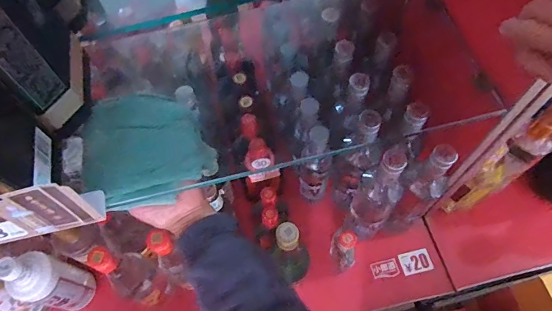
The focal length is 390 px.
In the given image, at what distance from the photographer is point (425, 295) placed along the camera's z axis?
723 mm

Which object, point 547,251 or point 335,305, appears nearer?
point 335,305

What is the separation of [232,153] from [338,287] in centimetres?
32.2

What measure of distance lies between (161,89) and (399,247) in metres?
0.55

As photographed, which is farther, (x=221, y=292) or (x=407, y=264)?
(x=407, y=264)

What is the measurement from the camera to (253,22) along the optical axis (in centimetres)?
90.1

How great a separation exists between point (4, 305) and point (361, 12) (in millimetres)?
757

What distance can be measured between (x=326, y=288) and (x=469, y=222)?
32.7cm

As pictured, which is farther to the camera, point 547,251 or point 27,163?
point 547,251

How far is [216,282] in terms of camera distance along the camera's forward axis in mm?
372

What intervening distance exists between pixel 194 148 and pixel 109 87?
14.72 inches

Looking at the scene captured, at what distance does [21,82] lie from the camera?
36.0 cm

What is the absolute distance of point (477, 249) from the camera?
77.9cm

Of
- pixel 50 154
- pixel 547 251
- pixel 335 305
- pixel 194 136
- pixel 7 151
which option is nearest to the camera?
pixel 7 151

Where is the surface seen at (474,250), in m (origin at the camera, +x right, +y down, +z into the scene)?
(0.393, 0.188, 0.777)

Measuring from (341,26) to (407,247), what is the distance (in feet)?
1.42

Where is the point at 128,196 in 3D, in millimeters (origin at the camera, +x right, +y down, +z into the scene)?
(-166, 46, 430)

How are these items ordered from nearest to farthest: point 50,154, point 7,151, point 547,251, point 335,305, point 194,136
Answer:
1. point 7,151
2. point 50,154
3. point 194,136
4. point 335,305
5. point 547,251

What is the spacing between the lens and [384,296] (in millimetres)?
722

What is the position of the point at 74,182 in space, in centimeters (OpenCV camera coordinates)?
(-22.1, 3.0, 41.8)

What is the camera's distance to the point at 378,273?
0.74m

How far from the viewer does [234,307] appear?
1.162 ft

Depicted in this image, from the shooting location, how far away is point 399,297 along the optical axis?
0.72m
